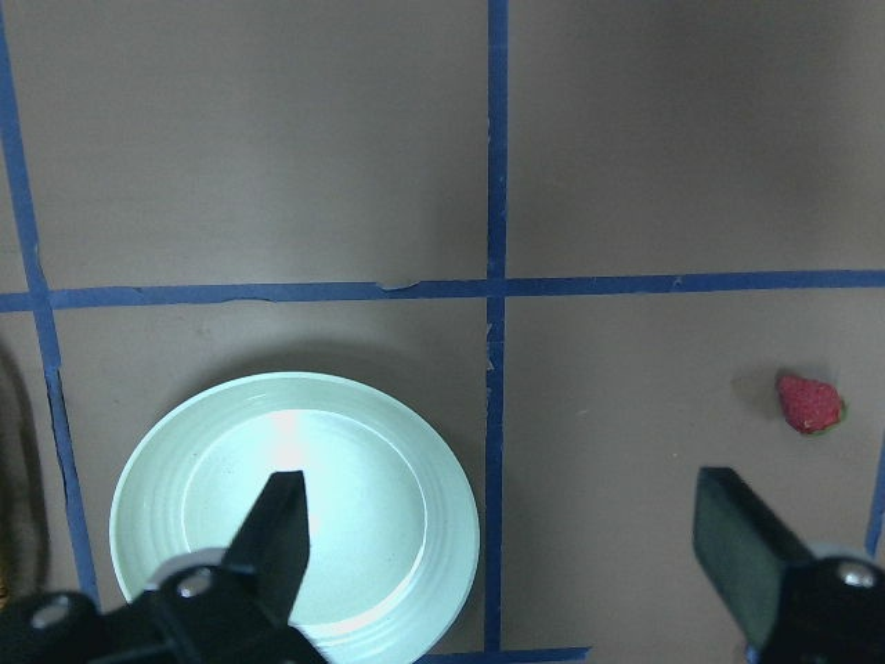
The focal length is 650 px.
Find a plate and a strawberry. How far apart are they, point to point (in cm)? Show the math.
Plate: pixel (392, 505), depth ≈ 36.8 cm
Strawberry: pixel (812, 407), depth ≈ 35.0 cm
Offset across the image ≈ 23.7 cm
Depth offset = 36.8 − 35.0 = 1.8 cm
Distance = √(offset across the image² + depth offset²) = √(23.7² + 1.8²) = 23.8 cm
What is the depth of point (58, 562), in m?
0.37
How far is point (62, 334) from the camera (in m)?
0.34
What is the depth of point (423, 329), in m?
0.35
